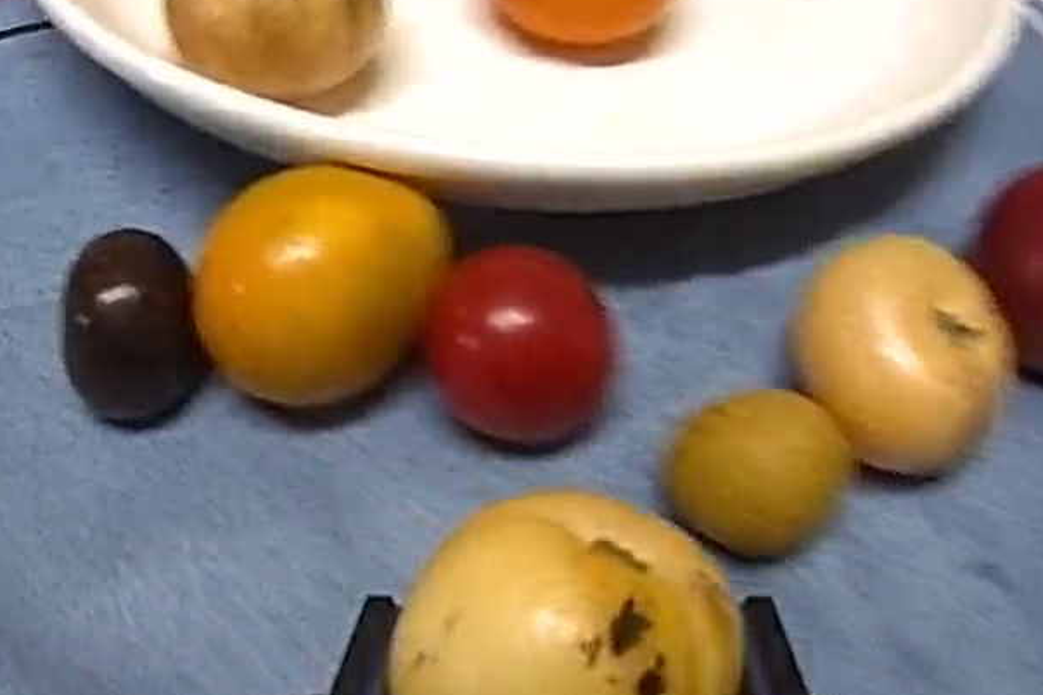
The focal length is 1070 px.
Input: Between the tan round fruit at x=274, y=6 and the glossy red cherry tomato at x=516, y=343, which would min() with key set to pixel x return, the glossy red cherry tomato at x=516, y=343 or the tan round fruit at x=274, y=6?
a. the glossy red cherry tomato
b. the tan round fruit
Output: b
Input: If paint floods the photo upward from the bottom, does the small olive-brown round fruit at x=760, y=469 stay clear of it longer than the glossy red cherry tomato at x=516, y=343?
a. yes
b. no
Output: b
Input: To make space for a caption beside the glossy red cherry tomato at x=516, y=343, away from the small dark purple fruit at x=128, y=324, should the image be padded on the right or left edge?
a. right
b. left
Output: a
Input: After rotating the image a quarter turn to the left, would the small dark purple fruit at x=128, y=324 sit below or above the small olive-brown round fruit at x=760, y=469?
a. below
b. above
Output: a
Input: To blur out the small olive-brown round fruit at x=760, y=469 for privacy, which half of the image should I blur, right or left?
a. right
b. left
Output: a
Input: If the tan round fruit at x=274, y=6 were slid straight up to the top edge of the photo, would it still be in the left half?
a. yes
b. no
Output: a
